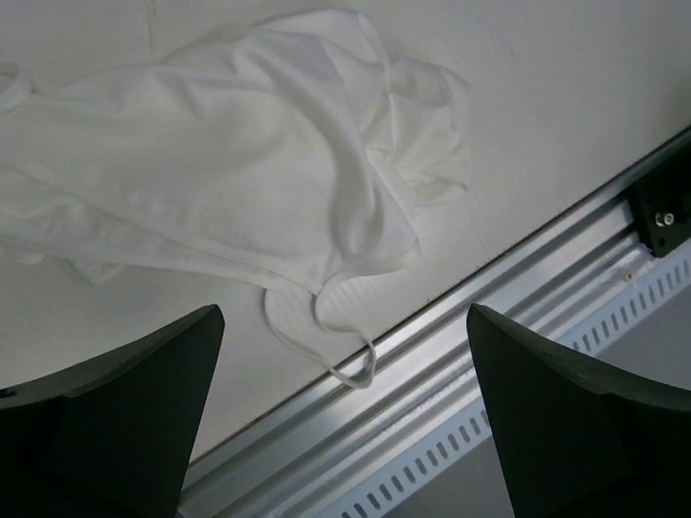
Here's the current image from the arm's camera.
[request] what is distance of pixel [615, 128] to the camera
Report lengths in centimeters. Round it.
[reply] 33 cm
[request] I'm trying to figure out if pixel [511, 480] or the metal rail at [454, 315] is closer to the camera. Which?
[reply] Pixel [511, 480]
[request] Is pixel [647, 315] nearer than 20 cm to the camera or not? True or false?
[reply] False
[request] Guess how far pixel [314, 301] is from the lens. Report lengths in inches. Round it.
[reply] 11 in
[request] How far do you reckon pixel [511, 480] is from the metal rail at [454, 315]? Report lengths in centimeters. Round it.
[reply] 21 cm
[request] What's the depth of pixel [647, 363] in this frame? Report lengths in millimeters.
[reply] 385 mm
